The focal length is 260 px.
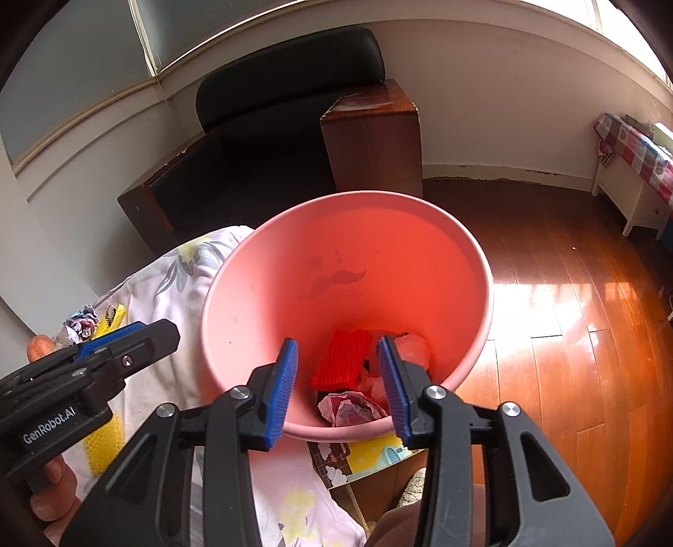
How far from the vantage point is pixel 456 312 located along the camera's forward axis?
21.1 cm

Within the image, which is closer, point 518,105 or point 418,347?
point 418,347

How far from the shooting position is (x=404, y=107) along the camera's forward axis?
382 millimetres

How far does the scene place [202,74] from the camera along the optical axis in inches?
33.79

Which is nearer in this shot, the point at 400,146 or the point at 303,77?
the point at 400,146

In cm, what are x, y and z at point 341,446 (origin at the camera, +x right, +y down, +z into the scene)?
(0.6, 23.0, 29.9)

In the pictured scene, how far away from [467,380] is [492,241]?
54.9cm

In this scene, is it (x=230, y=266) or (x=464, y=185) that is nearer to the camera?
(x=230, y=266)

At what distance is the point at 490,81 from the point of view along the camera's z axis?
2.401 feet

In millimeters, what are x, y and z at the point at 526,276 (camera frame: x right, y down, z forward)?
(638, -3, 703)

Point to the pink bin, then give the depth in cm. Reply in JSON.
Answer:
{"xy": [420, 269], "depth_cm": 26.2}

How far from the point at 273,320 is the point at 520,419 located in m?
0.26

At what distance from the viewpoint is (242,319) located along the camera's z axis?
0.23 m

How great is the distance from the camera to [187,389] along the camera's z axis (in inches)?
6.67

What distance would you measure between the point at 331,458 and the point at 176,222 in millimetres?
773

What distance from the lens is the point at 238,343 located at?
0.21 metres

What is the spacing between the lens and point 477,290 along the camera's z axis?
162 millimetres

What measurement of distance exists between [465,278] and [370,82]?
87.2cm
